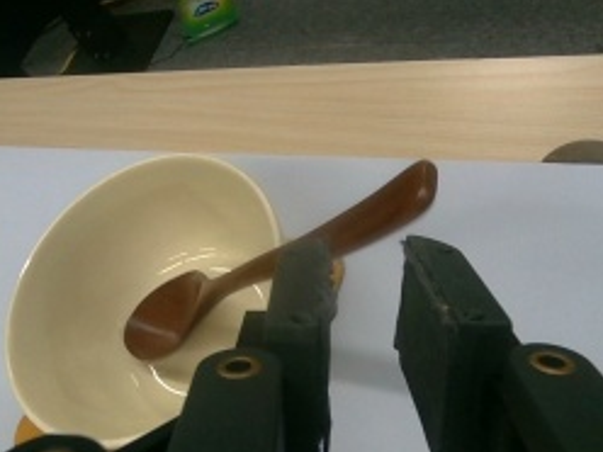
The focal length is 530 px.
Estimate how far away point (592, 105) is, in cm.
28.3
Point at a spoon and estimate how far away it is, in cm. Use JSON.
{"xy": [183, 297], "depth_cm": 23.5}
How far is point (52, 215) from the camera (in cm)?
34.1
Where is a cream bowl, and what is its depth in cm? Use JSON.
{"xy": [176, 215], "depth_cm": 24.7}
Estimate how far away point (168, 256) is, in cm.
25.7
